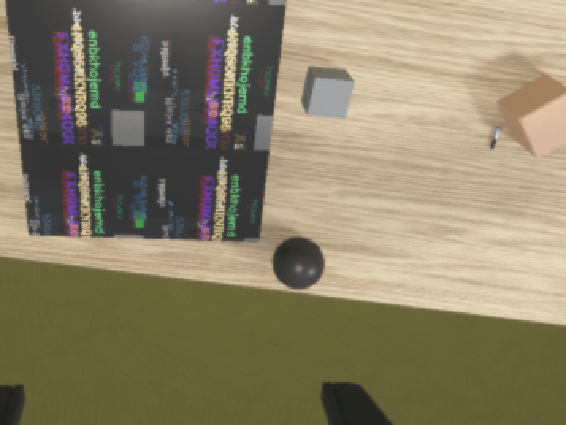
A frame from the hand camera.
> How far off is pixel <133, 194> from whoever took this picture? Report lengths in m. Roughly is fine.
0.44
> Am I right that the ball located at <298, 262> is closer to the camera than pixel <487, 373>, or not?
Yes
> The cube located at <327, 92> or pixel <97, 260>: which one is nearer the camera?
cube located at <327, 92>
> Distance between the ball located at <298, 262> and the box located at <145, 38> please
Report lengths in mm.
193
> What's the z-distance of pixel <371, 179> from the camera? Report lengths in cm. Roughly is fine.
48
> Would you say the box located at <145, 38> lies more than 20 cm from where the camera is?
Yes
